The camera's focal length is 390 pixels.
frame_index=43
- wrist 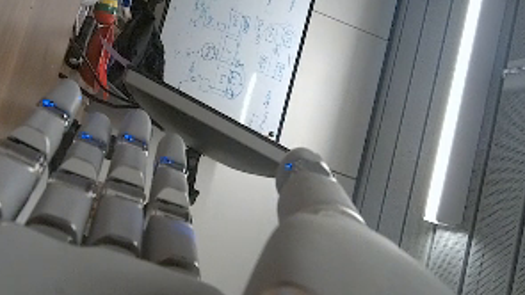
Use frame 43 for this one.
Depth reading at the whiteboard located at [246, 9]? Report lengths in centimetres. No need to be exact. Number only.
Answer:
193
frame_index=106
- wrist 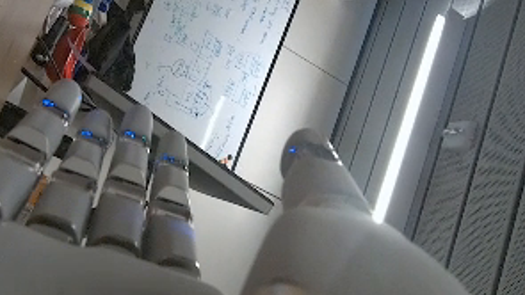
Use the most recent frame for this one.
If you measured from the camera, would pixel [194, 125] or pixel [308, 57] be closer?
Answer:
pixel [194, 125]
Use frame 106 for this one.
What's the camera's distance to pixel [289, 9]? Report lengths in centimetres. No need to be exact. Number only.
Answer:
209
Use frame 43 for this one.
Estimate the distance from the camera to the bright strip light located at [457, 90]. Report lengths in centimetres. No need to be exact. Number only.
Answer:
190
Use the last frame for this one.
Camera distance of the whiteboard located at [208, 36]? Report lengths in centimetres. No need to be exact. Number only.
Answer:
195
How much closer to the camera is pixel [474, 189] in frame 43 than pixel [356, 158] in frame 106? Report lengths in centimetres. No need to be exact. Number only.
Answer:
49
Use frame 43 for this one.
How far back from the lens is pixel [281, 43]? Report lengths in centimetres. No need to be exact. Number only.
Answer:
201
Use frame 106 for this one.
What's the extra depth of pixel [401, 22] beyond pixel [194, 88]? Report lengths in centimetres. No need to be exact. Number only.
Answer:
55
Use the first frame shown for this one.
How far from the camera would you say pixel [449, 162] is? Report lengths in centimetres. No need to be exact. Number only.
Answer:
188
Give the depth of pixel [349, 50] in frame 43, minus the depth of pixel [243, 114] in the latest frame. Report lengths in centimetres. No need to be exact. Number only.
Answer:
34
